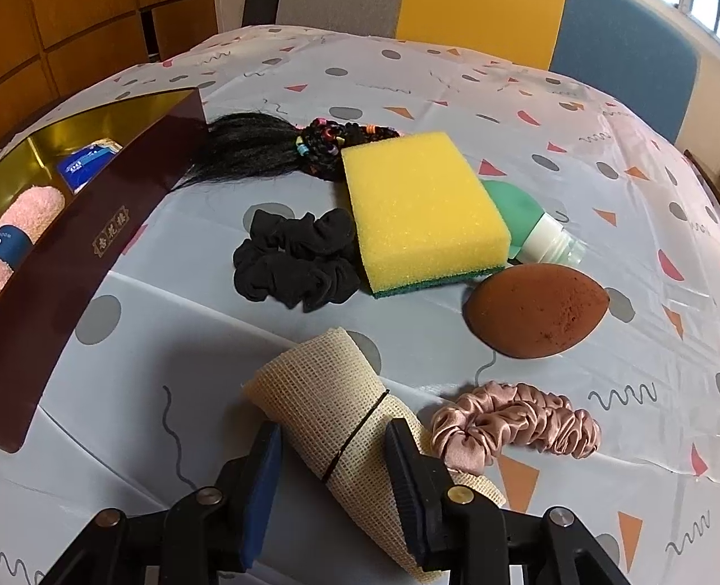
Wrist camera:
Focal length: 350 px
Prompt: Checking: how far is the pink scrunchie seen at (513, 419) from the yellow sponge seen at (420, 211) (metres)? Digits only.
Response: 0.101

Prompt: Does the green bottle seen at (536, 223) appear closer to the camera than the black hairpiece seen at (266, 147) in this picture?
Response: Yes.

Prompt: What's the 3D distance the black scrunchie seen at (297, 267) to the box seen at (48, 261) (metres)? Digits only.
Response: 0.126

Prompt: Which would the camera see as farther away: pixel (427, 521) or the black scrunchie seen at (297, 267)?
Response: black scrunchie seen at (297, 267)

Prompt: From the camera's point of view, is pixel (271, 288) or pixel (197, 107) farther away?
Response: pixel (197, 107)

Prompt: Which has the lower depth value, the pink scrunchie seen at (513, 419) or the yellow sponge seen at (420, 211)?
Response: pink scrunchie

